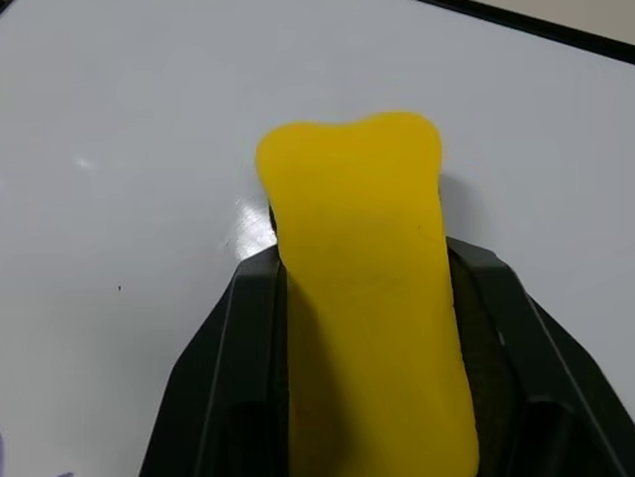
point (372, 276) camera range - 0.09 metres
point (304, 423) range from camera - 0.08 metres
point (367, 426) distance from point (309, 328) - 0.02 metres
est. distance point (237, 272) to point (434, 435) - 0.04 metres
